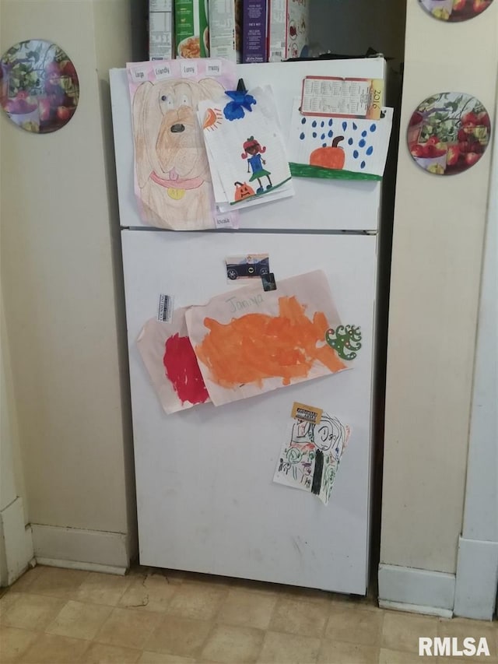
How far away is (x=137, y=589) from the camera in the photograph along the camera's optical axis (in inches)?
74.8

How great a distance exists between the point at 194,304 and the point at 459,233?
27.3 inches

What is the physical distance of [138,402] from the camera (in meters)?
1.81

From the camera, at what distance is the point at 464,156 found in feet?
4.90

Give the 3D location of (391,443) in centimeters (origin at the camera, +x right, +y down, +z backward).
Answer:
(38, 30, -171)

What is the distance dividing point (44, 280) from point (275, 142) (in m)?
0.77

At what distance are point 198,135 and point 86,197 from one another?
0.37 meters

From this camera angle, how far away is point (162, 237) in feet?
5.50

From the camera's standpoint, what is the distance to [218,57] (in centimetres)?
159

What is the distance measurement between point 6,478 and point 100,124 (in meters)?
1.07

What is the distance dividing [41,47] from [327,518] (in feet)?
4.82

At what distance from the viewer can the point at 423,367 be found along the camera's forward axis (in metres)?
1.64

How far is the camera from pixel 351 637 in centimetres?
169

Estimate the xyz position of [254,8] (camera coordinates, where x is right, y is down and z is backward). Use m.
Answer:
(0.02, -0.83, -1.64)

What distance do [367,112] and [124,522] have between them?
1.36 m

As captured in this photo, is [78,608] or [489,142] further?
[78,608]

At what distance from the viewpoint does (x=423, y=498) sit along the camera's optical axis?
1.72 metres

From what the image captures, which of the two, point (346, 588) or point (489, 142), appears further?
point (346, 588)

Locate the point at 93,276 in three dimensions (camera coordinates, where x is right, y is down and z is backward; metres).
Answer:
(-0.43, -0.15, -1.78)

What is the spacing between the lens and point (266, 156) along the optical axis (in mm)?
1562
